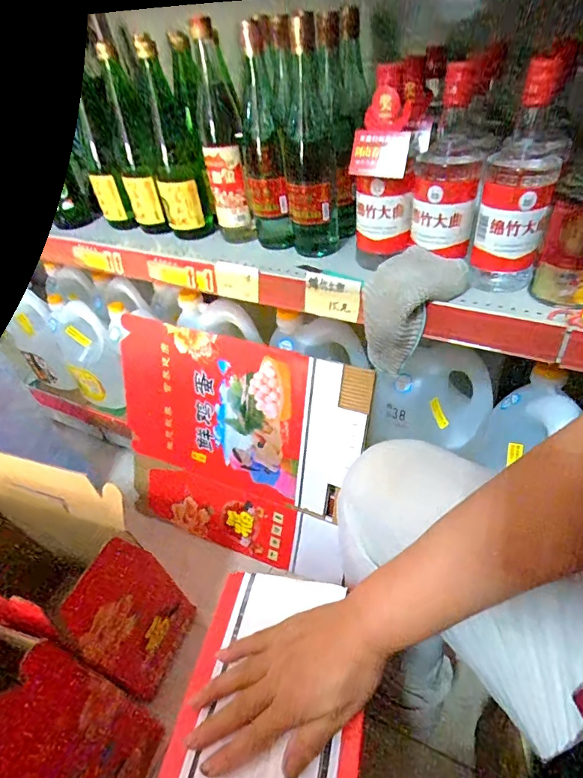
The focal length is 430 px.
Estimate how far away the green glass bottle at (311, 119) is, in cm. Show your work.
Edges: (299, 11), (314, 257)
True span ≈ 32.5 cm
Apparent span = √((314 − 299)² + (257 − 11)²) = 246 px
Distance = focal length × true span ÷ apparent span = 430 × 32.5 ÷ 246 = 56.8 cm
